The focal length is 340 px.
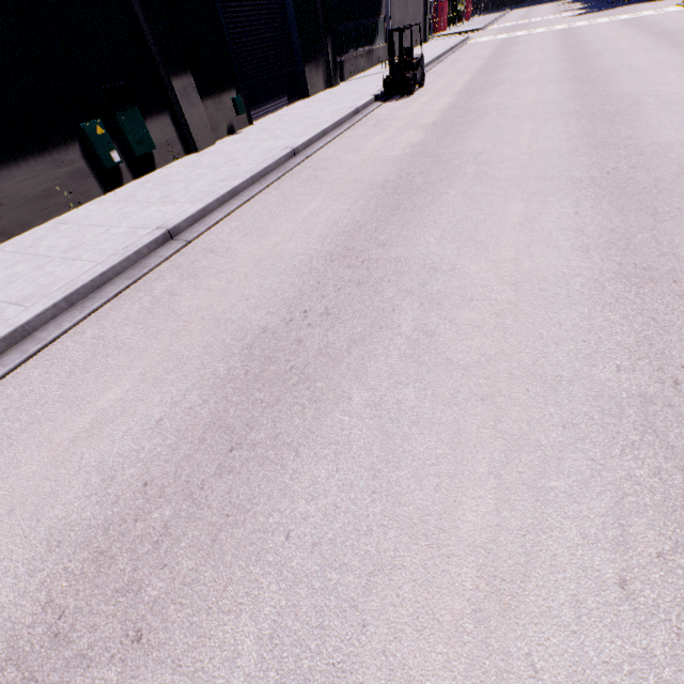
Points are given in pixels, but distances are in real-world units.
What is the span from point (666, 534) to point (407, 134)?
35.3 feet

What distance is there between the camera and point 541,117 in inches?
364

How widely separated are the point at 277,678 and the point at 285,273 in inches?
173

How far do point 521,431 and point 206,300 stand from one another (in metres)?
4.21

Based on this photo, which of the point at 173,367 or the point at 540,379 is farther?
the point at 173,367

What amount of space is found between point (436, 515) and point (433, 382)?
1209mm

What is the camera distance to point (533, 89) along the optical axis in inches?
470

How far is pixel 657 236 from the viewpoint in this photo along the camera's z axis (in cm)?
441

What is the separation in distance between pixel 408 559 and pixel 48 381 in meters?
4.47

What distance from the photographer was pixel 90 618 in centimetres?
223

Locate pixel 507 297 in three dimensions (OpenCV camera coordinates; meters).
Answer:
(1.92, -0.52, 3.97)

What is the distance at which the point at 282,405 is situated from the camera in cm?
329

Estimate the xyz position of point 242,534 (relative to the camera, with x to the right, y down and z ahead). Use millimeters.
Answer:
(-724, 1397, 2477)

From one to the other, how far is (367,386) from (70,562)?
2663mm

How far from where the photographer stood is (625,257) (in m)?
4.20

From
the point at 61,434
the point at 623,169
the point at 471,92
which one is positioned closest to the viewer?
the point at 61,434

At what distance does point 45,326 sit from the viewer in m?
4.90

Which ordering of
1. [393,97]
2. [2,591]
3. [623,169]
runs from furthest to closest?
[393,97] → [623,169] → [2,591]

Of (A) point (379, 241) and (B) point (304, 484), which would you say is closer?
(B) point (304, 484)

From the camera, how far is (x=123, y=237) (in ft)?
21.3

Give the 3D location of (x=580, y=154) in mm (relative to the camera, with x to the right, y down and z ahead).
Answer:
(4799, -3768, 6871)

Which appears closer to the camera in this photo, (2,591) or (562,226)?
(2,591)

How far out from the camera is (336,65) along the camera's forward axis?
18109mm
